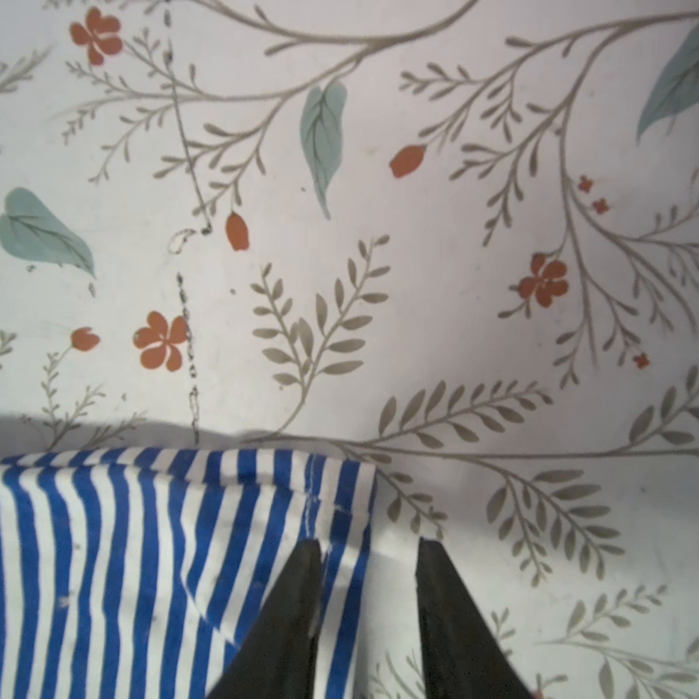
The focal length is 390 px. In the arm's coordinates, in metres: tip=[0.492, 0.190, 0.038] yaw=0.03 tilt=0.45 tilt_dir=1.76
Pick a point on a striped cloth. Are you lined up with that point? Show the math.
Striped cloth: pixel (76, 574)
Going straight down, the gripper lands at: (369, 530)
Gap right in the picture ≈ -0.089 m
Gap up in the picture ≈ -0.016 m
Picture right, in the arm's axes = (cos(yaw), sin(yaw)) = (cos(0.03), sin(0.03)) = (1.000, 0.030)
Picture up, in the arm's axes = (-sin(yaw), cos(yaw)) = (-0.030, 1.000)
Move = gap right * picture right + gap up * picture up = -0.089 * (1.000, 0.030) + (-0.016) * (-0.030, 1.000) = (-0.089, -0.019) m
New position = tip + move = (0.492, 0.190) + (-0.089, -0.019) = (0.403, 0.171) m
Distance to move = sqrt((-0.089)^2 + (-0.019)^2) = 0.091 m
Lined up (within 0.02 m)? 0.091 >= 0.02, so no
